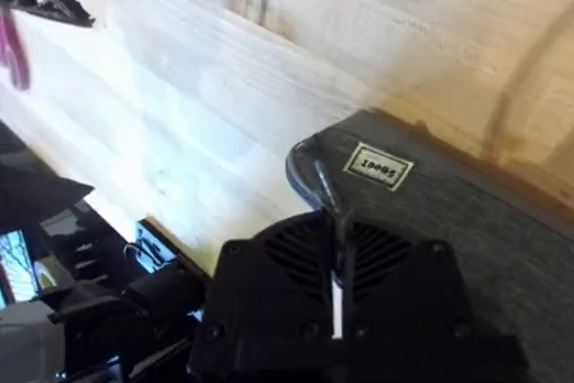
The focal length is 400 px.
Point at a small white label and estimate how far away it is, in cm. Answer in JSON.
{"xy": [378, 168], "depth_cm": 23.0}
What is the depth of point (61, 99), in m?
0.537
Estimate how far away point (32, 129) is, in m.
0.626
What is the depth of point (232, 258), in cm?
14.1
